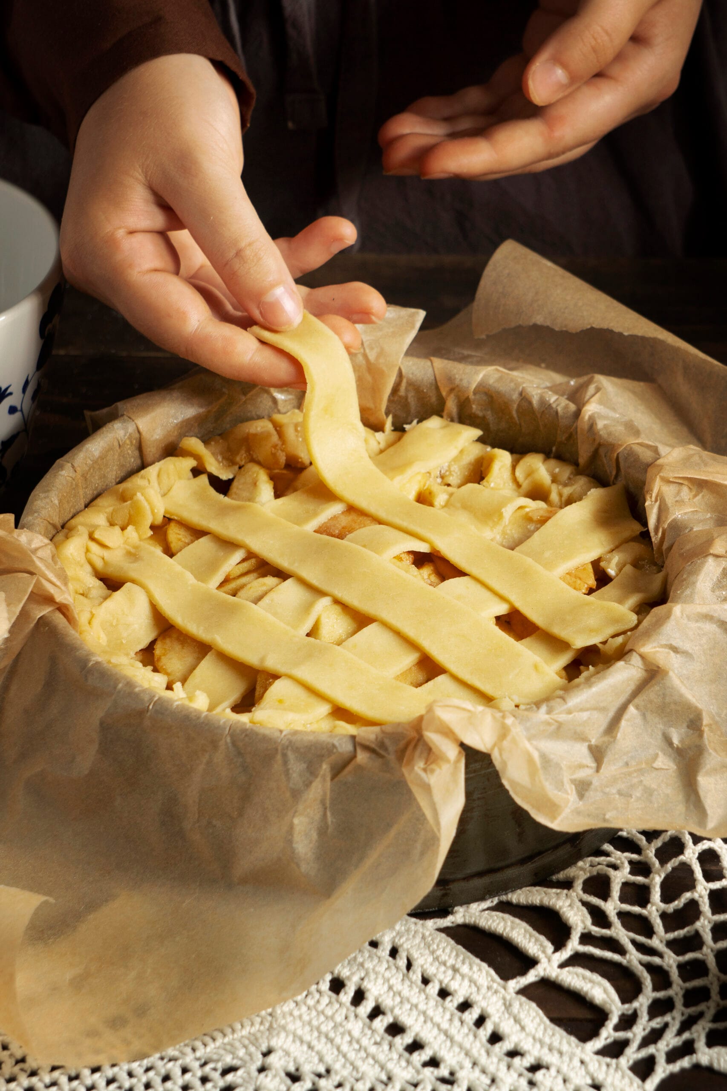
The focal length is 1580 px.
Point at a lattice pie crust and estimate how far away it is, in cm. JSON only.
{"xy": [356, 564], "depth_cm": 55.6}
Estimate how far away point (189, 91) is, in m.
0.604
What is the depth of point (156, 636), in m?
0.558
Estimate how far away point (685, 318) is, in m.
0.805
